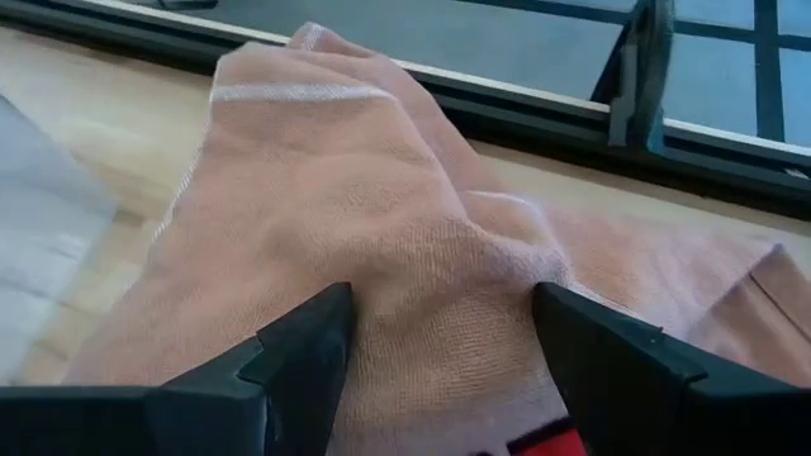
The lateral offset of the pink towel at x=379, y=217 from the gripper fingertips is 2 centimetres left.
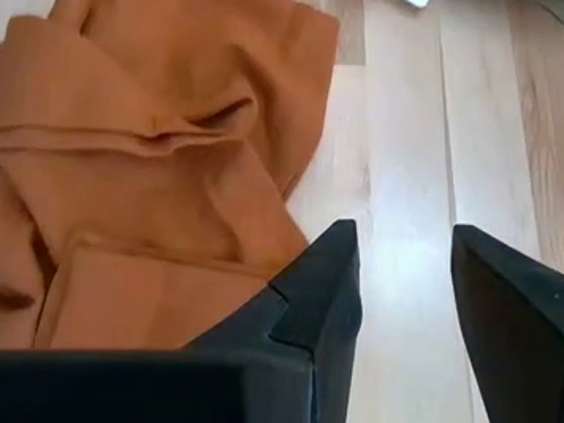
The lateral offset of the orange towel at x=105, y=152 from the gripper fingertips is 11 centimetres left.
